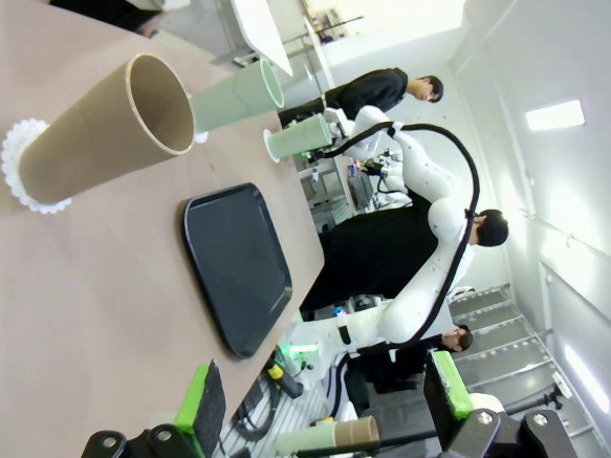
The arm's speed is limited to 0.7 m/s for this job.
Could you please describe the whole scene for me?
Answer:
The photo appears turned on its side and shows a light brown tabletop with cups on lacy white coasters and a dark tray. A white robot arm with a black cable stands beyond the table. Several people in dark clothing are in the bright, white-walled room behind it.
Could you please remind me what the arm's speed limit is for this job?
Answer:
0.7 m/s
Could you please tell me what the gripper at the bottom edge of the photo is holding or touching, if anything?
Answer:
The gripper appears to be open and holding nothing.
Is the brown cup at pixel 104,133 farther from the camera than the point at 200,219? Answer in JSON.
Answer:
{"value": false}
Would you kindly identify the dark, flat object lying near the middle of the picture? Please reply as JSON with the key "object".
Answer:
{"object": "black tray"}
